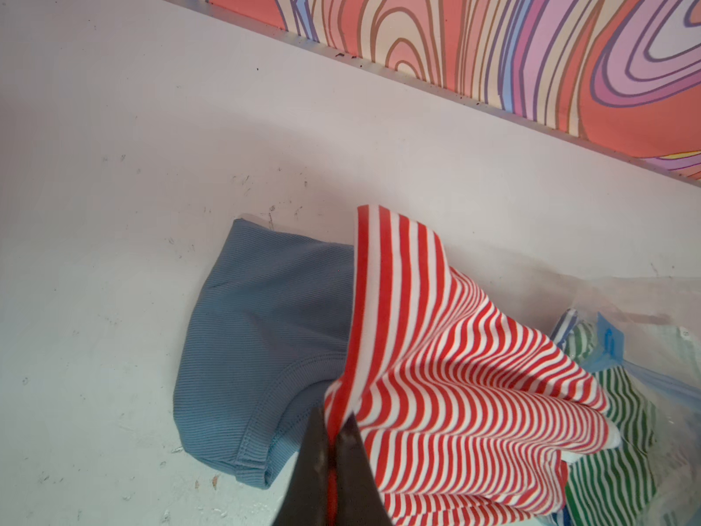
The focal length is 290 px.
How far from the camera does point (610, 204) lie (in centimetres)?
43.1

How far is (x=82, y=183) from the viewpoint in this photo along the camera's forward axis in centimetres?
22.7

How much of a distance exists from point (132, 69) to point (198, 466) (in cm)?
33.8

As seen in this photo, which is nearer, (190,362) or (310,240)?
(190,362)

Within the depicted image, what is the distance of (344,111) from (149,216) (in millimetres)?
227

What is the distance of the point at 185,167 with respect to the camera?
25.9cm

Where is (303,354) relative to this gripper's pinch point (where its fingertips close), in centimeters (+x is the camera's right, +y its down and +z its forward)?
(-3.0, 1.8, 13.3)

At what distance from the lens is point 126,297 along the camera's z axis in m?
0.218

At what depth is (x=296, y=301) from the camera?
24.7 cm

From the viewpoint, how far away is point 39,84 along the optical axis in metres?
0.236

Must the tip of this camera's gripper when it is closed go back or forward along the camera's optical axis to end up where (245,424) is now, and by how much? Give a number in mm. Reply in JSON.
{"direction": "forward", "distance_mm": 107}

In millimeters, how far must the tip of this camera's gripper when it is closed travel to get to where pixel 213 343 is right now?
155

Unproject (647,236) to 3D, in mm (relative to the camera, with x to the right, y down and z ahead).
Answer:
(403, -35, 436)

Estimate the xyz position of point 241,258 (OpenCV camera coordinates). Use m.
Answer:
(-0.093, -0.004, 0.242)

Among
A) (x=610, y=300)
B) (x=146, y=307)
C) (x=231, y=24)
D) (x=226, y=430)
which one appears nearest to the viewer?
(x=226, y=430)

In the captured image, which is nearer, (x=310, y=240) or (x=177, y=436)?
(x=177, y=436)

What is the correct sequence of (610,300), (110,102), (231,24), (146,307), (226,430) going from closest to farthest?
(226,430), (146,307), (110,102), (231,24), (610,300)

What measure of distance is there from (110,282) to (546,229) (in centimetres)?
46.1

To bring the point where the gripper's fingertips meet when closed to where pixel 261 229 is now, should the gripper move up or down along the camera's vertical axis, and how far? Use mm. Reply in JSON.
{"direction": "up", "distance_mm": 77}

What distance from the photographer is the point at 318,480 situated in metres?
0.065

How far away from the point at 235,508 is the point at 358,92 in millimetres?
392

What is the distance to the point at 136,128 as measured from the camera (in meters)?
0.253

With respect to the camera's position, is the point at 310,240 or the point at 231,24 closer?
the point at 310,240

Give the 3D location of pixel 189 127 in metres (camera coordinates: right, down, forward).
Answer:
(-0.156, -0.123, 0.270)

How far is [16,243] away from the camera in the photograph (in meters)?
0.202

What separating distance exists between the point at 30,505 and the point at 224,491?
4.65 inches

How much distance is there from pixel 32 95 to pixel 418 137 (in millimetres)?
379
